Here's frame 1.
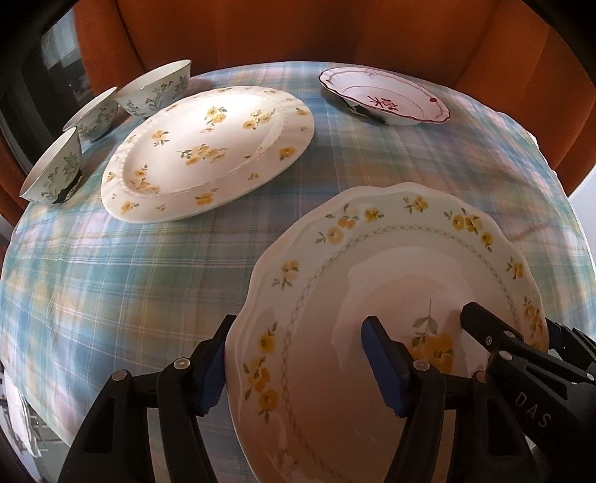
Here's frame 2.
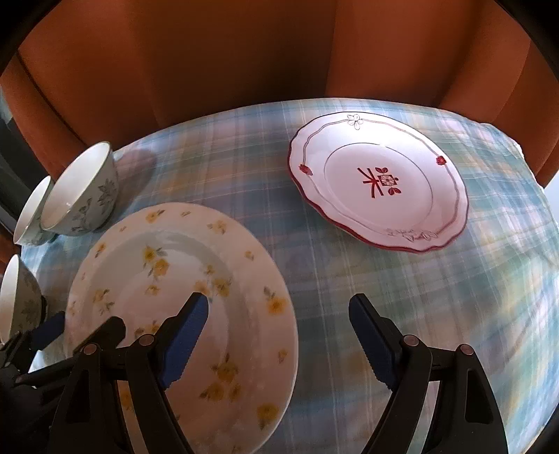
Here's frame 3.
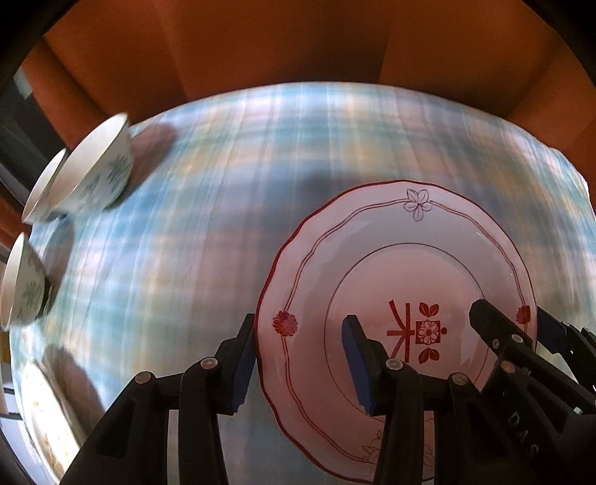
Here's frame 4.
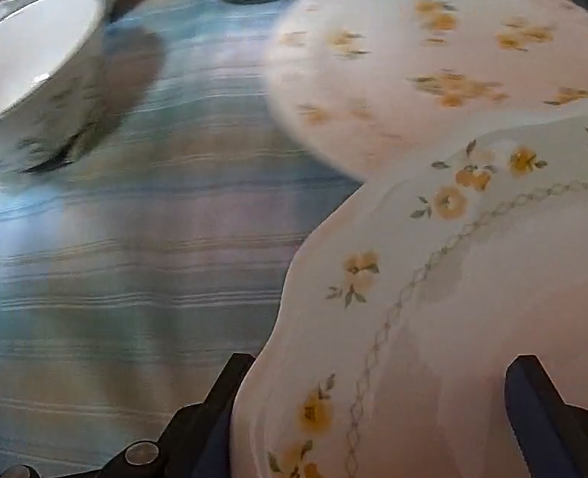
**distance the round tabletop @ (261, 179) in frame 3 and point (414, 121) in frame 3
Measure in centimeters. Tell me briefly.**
18.6 cm or so.

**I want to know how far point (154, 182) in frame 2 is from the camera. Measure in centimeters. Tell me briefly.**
It's about 22.2 cm away.

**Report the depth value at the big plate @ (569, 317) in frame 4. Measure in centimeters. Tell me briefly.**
11.8 cm or so.

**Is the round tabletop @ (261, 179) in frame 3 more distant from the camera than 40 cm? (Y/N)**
N

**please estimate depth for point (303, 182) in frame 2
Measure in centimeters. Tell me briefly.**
The depth is 15.6 cm.

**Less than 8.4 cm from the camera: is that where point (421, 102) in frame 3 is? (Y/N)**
N

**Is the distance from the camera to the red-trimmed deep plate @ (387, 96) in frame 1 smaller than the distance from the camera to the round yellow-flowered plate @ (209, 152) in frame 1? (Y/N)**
N

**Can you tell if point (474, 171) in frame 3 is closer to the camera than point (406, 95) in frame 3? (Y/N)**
Y

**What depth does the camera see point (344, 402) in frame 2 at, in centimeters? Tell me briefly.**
I'd estimate 11.0 cm.

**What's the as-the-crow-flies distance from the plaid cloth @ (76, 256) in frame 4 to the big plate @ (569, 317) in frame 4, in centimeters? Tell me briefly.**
approx 21.6 cm

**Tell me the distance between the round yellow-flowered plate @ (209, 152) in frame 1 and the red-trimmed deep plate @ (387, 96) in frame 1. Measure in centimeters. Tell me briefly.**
It comes to 25.8 cm.

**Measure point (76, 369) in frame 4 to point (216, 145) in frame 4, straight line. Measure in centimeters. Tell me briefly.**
That's roughly 13.2 cm.

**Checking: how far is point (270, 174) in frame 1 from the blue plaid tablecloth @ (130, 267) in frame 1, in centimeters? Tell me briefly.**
Just about 12.9 cm.

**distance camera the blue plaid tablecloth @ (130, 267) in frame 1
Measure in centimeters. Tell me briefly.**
It's about 14.3 cm away.

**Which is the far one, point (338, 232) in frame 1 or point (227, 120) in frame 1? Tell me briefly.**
Point (227, 120) in frame 1, by depth.

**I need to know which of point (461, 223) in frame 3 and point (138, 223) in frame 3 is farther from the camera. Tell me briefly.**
Point (138, 223) in frame 3.

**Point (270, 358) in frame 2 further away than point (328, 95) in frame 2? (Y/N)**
N

